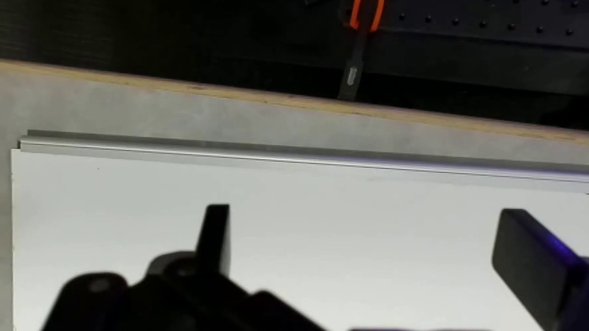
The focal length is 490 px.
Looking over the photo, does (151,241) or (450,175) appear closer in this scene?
(450,175)

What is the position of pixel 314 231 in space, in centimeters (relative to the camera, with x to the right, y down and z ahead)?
(2.0, 6.9, 50.7)

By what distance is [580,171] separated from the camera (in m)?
0.465

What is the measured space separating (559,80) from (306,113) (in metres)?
0.253

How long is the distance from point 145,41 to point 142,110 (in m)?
0.735

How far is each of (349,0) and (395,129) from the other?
5.43 inches

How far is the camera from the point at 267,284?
52.0cm

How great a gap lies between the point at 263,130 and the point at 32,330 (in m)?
0.371

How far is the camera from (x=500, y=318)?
484 millimetres

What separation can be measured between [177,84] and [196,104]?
3.1cm

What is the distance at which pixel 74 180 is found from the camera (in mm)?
549

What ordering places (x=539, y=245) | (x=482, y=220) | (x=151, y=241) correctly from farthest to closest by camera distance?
(x=151, y=241)
(x=482, y=220)
(x=539, y=245)

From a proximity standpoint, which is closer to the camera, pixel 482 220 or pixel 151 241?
pixel 482 220

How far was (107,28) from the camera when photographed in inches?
48.68

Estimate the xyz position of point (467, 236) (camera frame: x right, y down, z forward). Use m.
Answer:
(0.169, 0.070, 0.483)

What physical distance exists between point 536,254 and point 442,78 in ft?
1.315

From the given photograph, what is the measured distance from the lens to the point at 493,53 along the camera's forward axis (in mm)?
498

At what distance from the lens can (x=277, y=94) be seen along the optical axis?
499mm

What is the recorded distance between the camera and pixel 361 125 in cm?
49.4

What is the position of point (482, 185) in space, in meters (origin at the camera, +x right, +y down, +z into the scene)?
(0.181, 0.020, 0.478)

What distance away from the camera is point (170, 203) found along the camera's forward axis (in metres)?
0.531

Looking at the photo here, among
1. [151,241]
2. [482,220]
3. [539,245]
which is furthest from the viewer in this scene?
[151,241]
